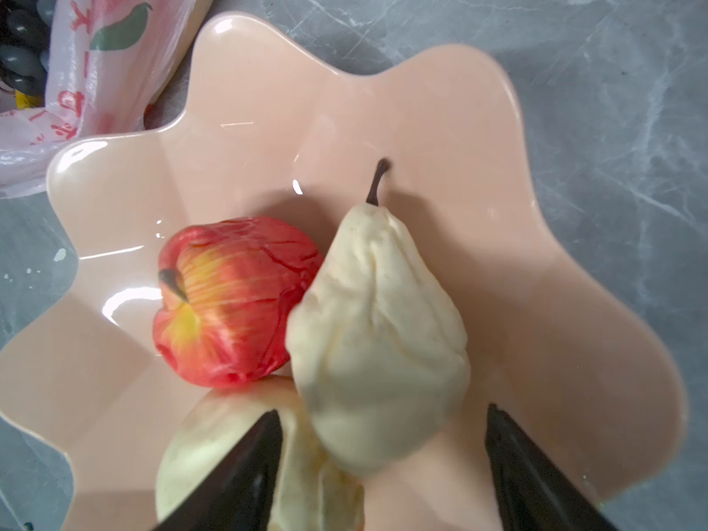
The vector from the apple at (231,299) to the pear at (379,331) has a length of 2 in.
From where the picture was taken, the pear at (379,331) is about 4 in away.
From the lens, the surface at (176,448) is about 4 in away.
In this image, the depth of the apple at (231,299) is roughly 4 in.
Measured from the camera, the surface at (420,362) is 4 in away.
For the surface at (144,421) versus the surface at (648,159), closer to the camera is the surface at (648,159).
